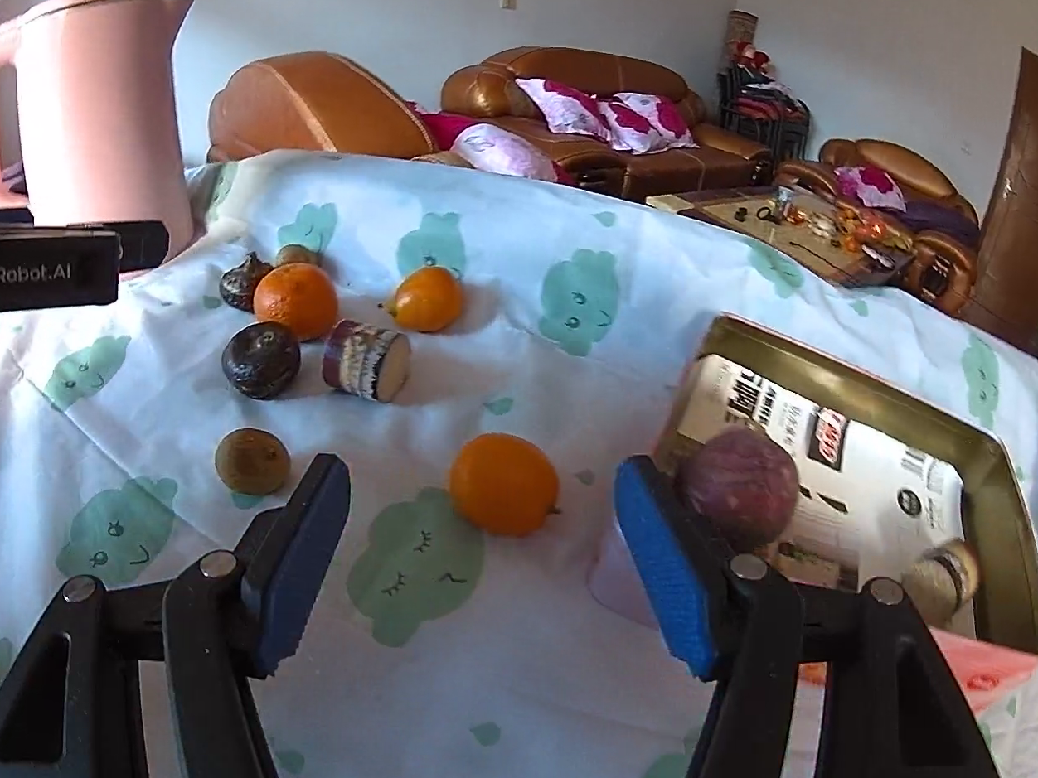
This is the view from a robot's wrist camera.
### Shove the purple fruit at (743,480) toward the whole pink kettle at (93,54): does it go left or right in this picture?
Left.

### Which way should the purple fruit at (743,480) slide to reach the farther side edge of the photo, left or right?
Left.

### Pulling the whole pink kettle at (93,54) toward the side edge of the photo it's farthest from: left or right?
Right.

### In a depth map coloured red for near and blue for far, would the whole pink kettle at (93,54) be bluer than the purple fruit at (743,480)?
Yes.

